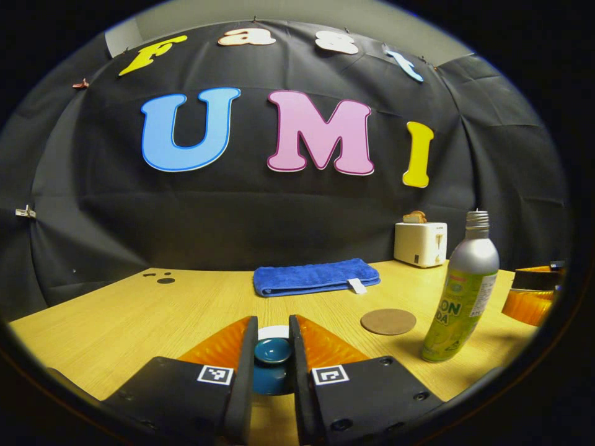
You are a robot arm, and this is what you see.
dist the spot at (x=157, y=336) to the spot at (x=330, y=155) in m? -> 0.664
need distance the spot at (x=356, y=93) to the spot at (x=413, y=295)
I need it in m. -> 0.736
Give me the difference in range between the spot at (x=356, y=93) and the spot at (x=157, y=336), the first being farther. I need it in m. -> 0.360
